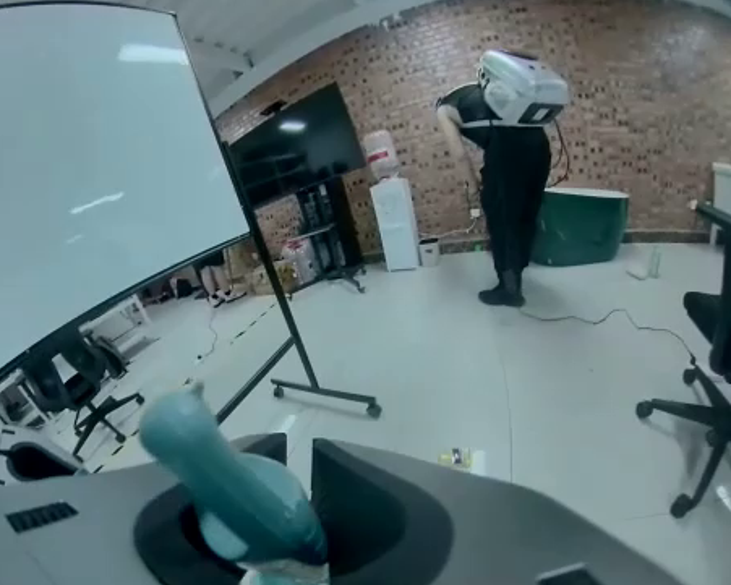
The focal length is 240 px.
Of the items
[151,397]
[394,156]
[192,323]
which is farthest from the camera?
[192,323]

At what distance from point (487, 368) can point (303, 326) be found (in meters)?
1.25

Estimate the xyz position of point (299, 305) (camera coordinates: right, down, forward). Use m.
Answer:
(-0.613, 0.118, 2.197)

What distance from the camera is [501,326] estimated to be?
1.32 m

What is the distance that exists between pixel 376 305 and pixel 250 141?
71.79 inches

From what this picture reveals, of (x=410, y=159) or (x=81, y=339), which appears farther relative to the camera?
(x=410, y=159)

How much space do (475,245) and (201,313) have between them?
3.28 metres

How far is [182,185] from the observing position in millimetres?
502

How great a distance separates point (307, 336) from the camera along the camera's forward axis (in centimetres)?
165.0

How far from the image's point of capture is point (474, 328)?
4.494 feet

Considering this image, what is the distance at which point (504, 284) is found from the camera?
148.1cm

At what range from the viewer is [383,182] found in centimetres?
212.9

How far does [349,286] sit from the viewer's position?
2355mm

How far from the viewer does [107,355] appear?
1.42 m

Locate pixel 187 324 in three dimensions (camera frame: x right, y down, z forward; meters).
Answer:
(-2.111, 0.366, 2.376)

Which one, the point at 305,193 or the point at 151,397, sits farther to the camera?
the point at 305,193

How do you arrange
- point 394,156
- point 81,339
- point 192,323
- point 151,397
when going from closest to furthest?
1. point 81,339
2. point 151,397
3. point 394,156
4. point 192,323

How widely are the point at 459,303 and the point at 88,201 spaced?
1.82m

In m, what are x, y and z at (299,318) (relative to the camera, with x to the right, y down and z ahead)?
(-0.541, 0.212, 1.936)

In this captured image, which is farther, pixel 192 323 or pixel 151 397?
pixel 192 323

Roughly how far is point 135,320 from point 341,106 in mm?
3608

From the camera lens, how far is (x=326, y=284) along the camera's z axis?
8.420 ft

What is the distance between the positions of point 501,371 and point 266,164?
2279 millimetres
